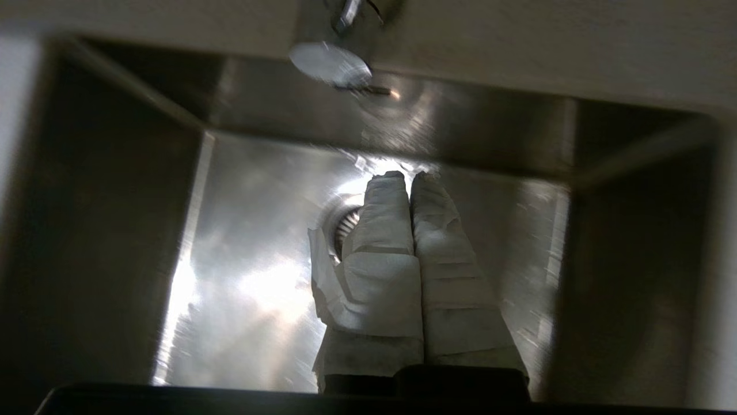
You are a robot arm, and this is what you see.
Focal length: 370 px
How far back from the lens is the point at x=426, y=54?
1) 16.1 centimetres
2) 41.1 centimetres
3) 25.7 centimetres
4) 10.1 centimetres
3
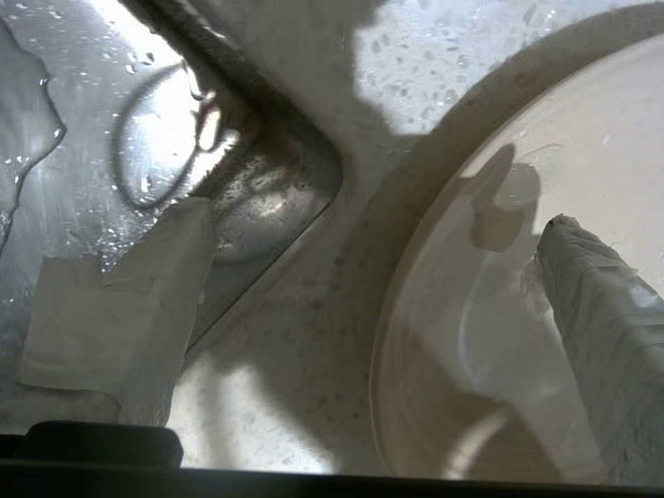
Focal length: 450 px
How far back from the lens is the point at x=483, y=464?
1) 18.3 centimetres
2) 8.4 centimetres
1
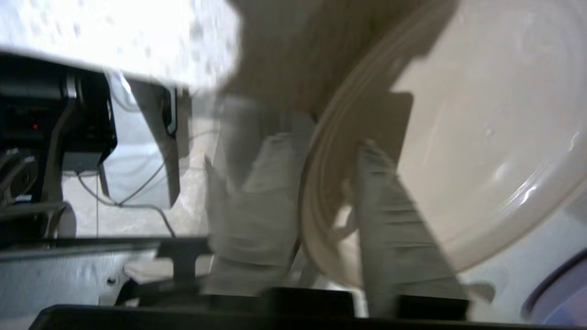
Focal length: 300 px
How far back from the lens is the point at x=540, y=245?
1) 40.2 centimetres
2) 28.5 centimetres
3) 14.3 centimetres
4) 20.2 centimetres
2
